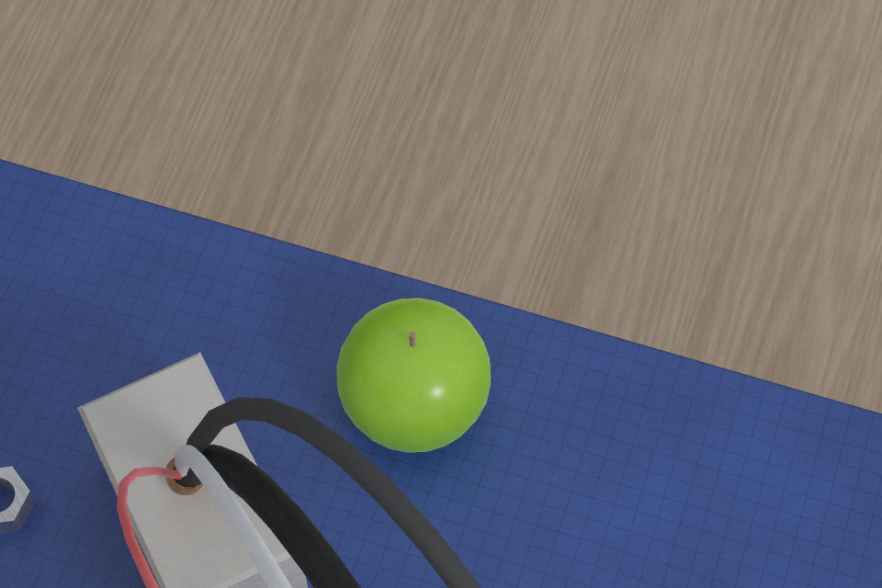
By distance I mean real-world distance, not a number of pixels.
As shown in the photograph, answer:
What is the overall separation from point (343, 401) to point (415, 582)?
8.5cm

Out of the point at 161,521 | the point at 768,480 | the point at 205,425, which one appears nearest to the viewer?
the point at 205,425

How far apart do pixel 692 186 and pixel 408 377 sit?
3.222 feet

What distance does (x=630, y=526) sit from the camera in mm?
839

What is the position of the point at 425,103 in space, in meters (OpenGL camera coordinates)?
(-0.014, 0.180, -1.789)

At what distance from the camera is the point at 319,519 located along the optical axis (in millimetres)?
841

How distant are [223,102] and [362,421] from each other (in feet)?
3.32

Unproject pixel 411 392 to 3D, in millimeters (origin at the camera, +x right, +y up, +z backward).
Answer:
(-13, -42, -806)

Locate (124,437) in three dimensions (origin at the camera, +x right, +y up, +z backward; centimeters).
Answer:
(-13.2, -6.0, -78.8)

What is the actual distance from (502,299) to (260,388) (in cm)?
83.8

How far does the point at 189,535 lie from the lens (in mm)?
769

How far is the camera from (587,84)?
1798 millimetres

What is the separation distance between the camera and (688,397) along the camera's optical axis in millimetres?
868

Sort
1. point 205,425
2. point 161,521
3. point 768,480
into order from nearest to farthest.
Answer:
point 205,425 → point 161,521 → point 768,480

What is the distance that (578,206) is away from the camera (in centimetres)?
173.8

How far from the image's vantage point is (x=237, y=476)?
0.71 m

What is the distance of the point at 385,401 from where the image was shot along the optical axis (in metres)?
0.81

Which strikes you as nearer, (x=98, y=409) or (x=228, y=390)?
(x=98, y=409)

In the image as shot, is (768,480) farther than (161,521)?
Yes

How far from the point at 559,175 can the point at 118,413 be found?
1.00 m

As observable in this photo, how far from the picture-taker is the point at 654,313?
168.8 cm

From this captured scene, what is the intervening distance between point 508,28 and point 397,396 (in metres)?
1.07

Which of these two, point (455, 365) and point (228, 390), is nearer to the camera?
point (455, 365)
